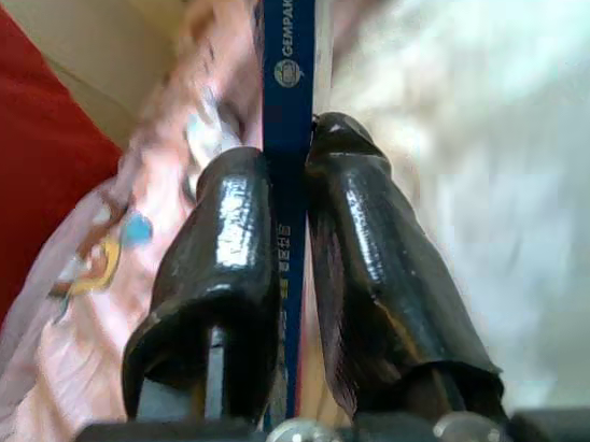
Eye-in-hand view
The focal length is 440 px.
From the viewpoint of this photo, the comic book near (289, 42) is 7.5 centimeters away.
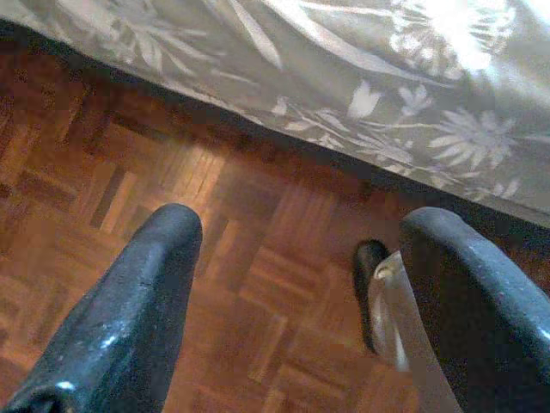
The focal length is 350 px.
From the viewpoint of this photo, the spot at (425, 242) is 8.9 centimeters away.
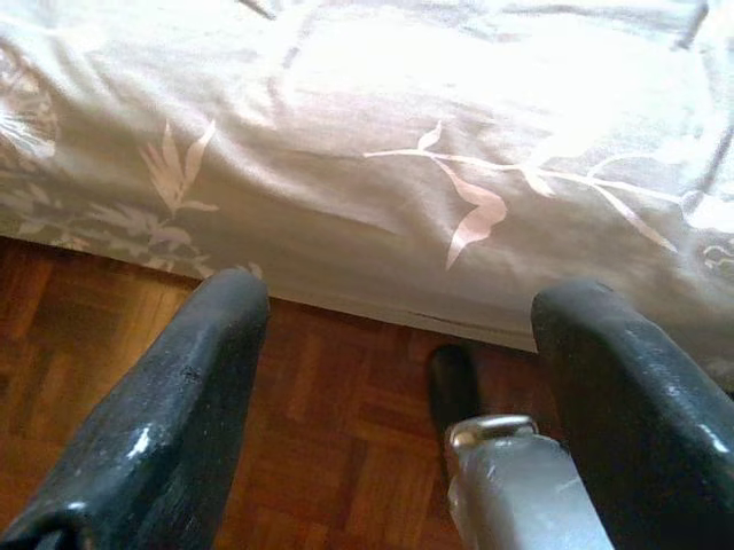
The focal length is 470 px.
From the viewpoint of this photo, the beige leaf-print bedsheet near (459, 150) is 26.1 centimeters away.
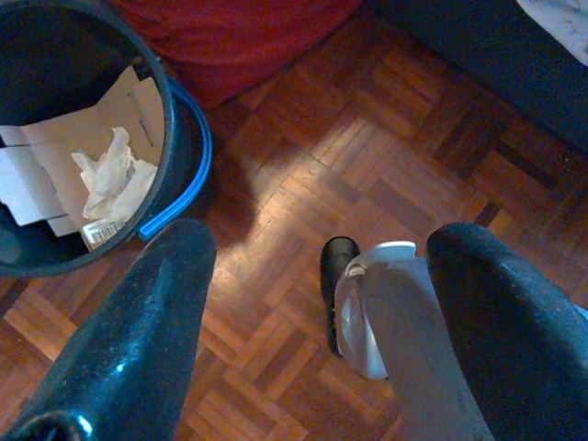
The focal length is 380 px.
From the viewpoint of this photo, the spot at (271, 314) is 61.7 centimeters away.
